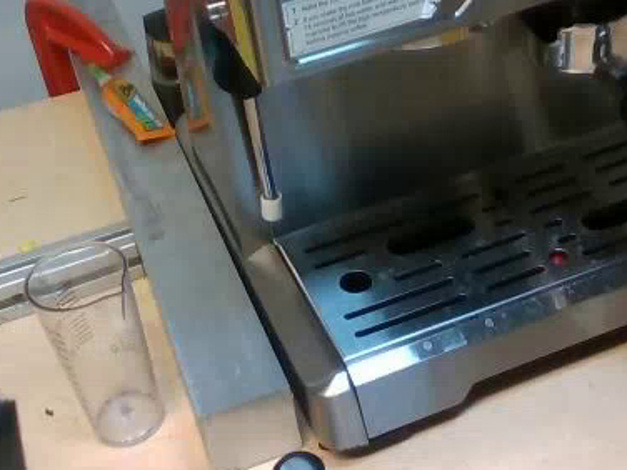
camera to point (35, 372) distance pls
63.0 cm
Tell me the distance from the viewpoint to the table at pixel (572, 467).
52.7 cm
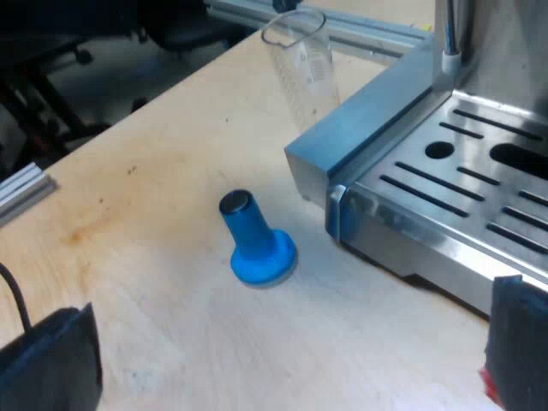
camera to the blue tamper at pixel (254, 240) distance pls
36.5 cm
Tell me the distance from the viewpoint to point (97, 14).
25.1 cm
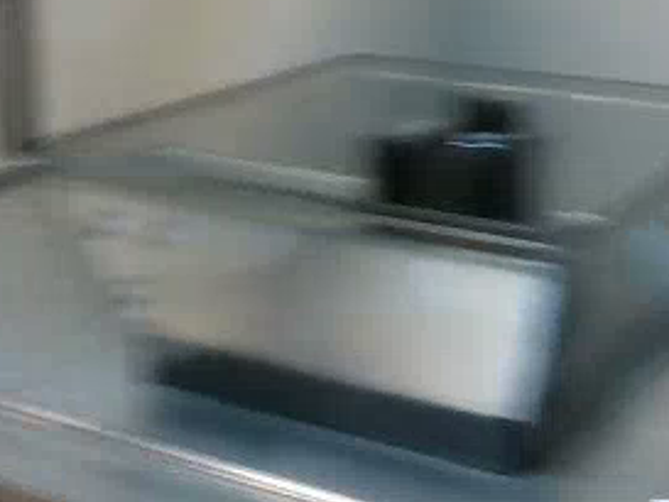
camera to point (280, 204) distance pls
32.0 cm
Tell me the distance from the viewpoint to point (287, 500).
28.6 cm
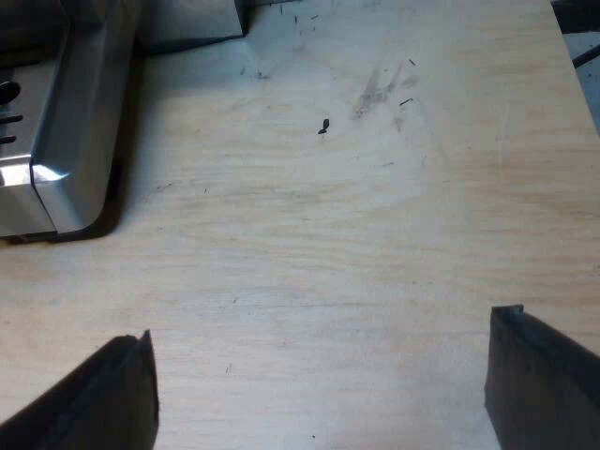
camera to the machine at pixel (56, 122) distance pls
32.6 cm
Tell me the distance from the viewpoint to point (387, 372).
27.9 cm
